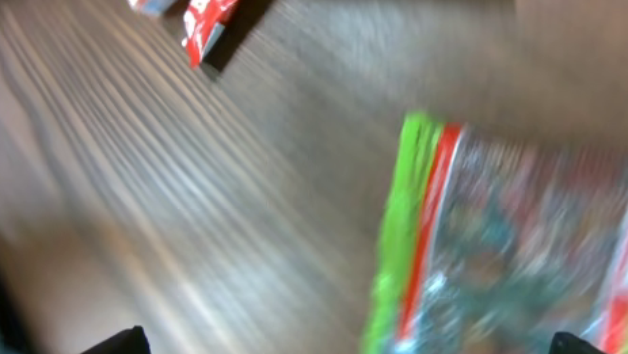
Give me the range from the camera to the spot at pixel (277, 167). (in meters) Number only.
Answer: 0.243
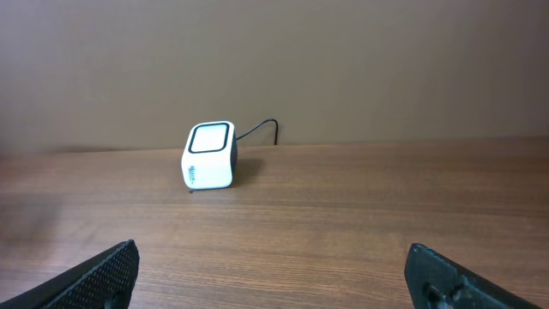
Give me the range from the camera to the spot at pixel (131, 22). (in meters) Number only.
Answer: 0.575
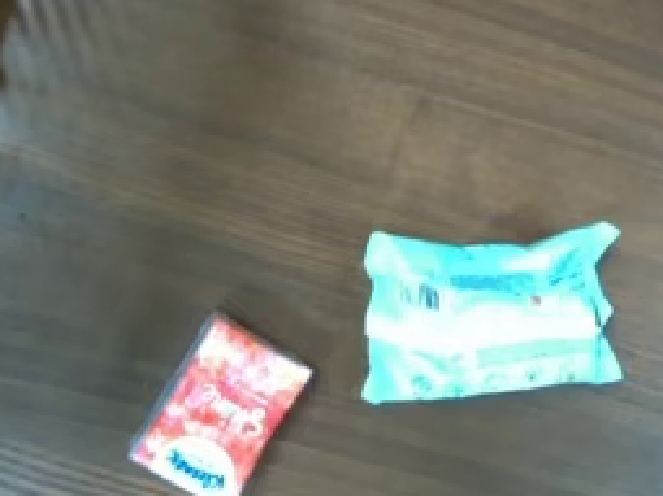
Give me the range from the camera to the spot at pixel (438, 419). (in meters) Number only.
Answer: 0.424
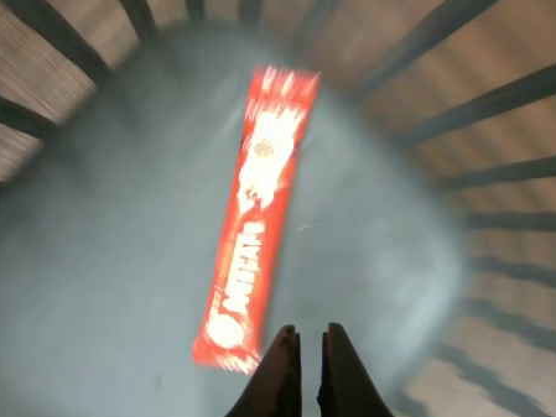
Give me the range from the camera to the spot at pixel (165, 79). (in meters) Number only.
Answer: 0.221
